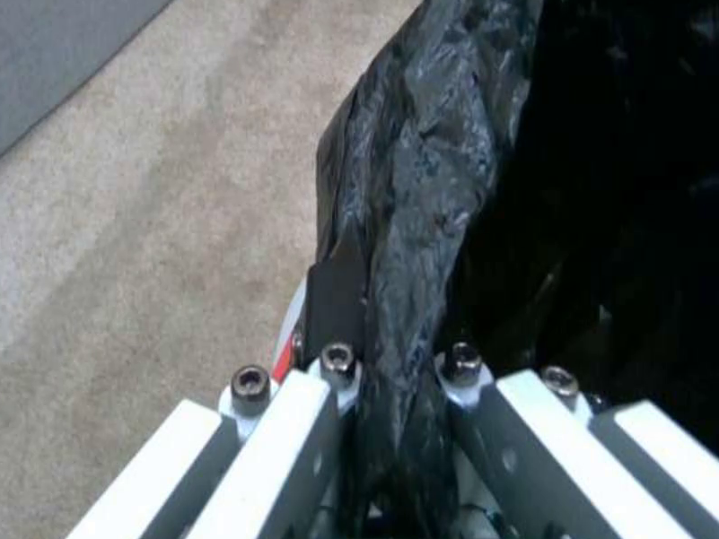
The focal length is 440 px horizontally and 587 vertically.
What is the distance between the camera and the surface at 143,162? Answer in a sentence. The range from the camera to the surface at 143,162 is 501 mm.
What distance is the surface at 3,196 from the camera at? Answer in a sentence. The range from the camera to the surface at 3,196 is 434 mm.
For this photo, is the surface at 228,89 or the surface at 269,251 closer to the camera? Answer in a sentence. In this photo, of the surface at 228,89 and the surface at 269,251, the one closer to the camera is the surface at 269,251.
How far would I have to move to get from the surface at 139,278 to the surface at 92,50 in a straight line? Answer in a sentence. From the surface at 139,278 to the surface at 92,50 it is 261 mm.
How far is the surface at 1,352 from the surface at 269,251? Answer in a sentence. Measured point to point, the surface at 1,352 and the surface at 269,251 are 260 mm apart.
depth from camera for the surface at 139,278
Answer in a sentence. The surface at 139,278 is at a depth of 434 mm.
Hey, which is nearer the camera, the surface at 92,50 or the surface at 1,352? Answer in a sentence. Of the surface at 92,50 and the surface at 1,352, the lower depth value goes to the surface at 1,352.
